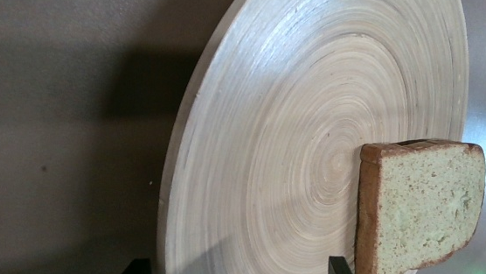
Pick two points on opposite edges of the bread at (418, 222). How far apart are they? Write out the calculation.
True size ≈ 11.0 cm
Edges: (416, 268), (424, 140)
Size in the image = √((424 - 416)² + (268 - 140)²) = 128 px
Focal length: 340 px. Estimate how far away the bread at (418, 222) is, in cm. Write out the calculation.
Depth = focal length · true size / size in the image = 340 · 11.0 / 128 = 29.2 cm
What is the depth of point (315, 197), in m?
0.23
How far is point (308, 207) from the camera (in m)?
0.23
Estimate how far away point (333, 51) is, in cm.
20.6
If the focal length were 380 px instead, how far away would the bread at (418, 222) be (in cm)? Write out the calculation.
Depth = focal length · true size / size in the image = 380 · 11.0 / 128 = 32.7 cm
